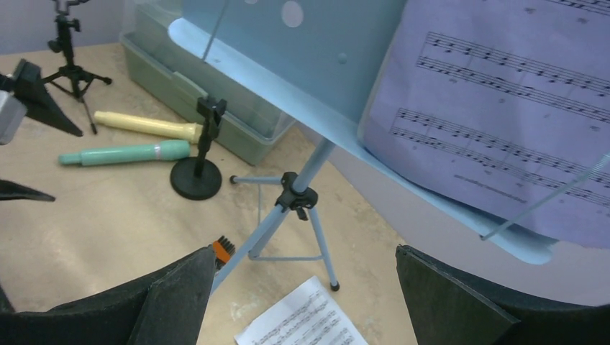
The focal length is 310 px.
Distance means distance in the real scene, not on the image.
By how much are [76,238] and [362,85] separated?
557mm

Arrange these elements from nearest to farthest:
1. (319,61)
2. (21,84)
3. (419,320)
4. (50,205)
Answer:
1. (419,320)
2. (319,61)
3. (21,84)
4. (50,205)

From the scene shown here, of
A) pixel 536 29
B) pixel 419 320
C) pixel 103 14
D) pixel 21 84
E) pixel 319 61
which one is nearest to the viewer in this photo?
pixel 419 320

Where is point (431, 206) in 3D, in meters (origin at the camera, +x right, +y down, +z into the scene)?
(0.293, 0.074, 0.757)

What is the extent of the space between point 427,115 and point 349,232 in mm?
593

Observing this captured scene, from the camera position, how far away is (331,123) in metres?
0.275

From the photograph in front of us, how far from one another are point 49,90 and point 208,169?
1.252 feet

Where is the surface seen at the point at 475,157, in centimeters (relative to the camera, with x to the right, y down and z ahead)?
(11.9, -1.4, 22.3)

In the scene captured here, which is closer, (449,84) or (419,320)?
(419,320)

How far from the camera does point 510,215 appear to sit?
0.770 feet

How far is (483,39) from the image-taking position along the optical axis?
0.186 metres

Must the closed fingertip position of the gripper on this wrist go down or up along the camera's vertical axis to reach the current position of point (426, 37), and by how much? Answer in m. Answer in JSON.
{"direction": "up", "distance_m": 0.123}

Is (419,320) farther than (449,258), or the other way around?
(449,258)

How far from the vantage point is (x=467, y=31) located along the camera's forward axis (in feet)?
0.612

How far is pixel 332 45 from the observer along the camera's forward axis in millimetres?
250

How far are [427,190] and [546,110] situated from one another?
0.096 m

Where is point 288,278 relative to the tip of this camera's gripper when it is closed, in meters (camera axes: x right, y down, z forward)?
(-0.044, 0.176, 0.501)

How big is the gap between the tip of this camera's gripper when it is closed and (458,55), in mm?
155

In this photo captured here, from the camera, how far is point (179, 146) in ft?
2.220

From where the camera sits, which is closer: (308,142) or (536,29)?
(536,29)

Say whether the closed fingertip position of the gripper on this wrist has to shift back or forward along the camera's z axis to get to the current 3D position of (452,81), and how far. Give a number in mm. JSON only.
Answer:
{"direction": "forward", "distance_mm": 57}

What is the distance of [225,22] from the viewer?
285mm

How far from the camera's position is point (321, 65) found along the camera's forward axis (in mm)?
265

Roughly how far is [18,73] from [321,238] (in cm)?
42.9

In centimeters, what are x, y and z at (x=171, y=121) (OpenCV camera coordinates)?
(-33.8, -13.3, 75.6)

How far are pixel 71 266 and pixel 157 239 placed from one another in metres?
0.134

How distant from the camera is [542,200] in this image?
200 mm
